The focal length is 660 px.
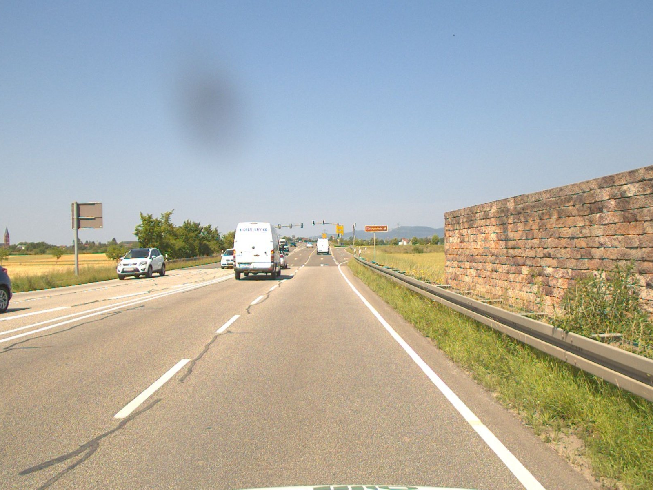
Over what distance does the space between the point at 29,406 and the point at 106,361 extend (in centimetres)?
246

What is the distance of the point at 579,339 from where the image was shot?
19.5 ft

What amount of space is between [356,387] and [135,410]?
2.39 metres

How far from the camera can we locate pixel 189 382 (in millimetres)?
7592

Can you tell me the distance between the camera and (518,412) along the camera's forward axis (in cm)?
630

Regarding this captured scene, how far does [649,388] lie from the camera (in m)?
4.71

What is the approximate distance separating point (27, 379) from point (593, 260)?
763 centimetres

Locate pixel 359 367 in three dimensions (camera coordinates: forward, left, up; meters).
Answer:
(8.46, -0.42, -1.50)

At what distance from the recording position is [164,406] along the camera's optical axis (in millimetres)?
6428

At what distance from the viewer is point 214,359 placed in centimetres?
909

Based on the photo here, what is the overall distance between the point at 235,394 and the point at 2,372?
3.40 m

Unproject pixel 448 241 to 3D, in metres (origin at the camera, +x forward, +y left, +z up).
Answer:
(17.64, -3.27, 0.09)

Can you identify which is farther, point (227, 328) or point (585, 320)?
point (227, 328)

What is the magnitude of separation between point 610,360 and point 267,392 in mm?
3439

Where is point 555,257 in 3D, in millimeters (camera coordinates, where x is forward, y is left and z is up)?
(10680, -3722, -188)

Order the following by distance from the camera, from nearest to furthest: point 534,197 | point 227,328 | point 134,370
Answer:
point 134,370 → point 534,197 → point 227,328

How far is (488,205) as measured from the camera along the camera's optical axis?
14.2 m

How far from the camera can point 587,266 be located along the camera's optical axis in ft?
31.6

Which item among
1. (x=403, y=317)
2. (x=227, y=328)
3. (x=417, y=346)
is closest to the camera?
(x=417, y=346)

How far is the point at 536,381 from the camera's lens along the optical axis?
22.1 ft

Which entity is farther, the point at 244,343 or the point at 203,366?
the point at 244,343

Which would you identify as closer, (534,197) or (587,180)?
(587,180)

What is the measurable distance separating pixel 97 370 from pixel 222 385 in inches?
78.1
